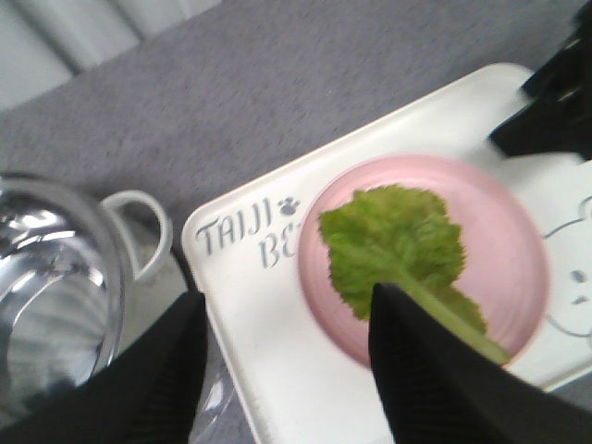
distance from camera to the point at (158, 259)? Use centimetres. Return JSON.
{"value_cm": 31.8}
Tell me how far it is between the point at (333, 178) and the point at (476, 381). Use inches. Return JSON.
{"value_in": 14.8}
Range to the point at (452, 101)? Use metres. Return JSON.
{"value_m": 0.453}
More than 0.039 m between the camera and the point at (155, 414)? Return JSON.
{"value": true}
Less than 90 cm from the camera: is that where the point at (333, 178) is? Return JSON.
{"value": true}
